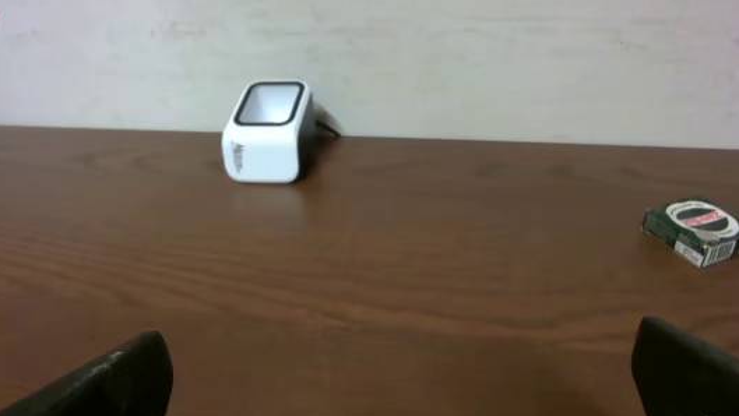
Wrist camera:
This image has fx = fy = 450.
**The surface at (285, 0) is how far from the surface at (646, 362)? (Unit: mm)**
Best guess: 561 millimetres.

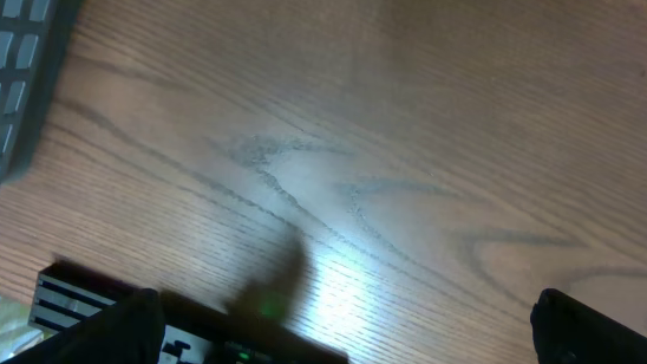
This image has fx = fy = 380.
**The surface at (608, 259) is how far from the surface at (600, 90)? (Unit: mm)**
Best guess: 151 millimetres.

